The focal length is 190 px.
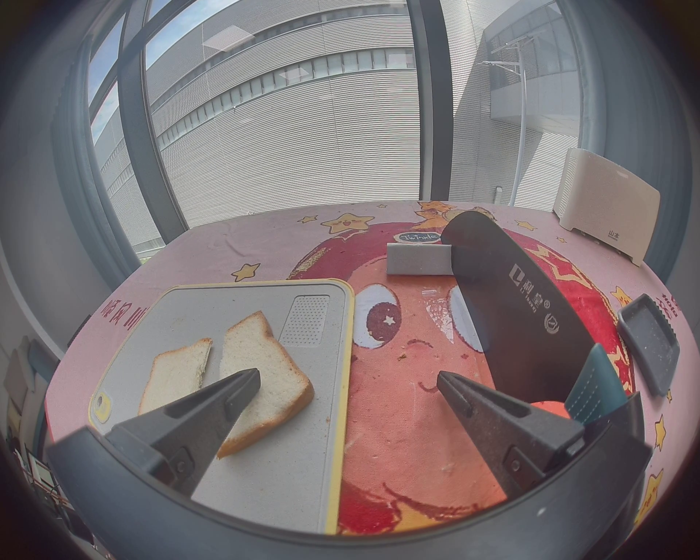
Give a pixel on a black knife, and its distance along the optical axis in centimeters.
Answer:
(511, 306), 8.1 centimeters

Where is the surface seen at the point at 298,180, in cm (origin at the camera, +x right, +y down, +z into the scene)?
(-22.5, -43.9, 76.1)

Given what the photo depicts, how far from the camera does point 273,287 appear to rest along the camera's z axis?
0.580ft

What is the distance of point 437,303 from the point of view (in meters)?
0.143

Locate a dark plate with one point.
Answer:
(648, 340)

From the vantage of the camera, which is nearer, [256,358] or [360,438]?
[360,438]

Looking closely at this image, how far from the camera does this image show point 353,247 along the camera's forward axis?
0.751ft

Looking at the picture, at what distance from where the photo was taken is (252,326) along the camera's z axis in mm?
123

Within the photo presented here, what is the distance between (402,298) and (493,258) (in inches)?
2.97

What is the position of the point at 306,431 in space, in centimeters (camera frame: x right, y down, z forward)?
(-2.2, 7.7, 7.9)

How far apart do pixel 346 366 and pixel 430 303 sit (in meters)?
0.082

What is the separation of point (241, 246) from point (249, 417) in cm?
26.7

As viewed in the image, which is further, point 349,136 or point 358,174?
point 358,174

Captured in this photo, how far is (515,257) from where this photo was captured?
0.259ft

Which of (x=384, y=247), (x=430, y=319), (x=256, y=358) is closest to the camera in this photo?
(x=256, y=358)

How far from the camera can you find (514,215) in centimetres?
27.7

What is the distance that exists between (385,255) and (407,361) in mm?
125

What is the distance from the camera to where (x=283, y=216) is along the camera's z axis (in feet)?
1.198

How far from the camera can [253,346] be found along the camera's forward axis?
0.110m
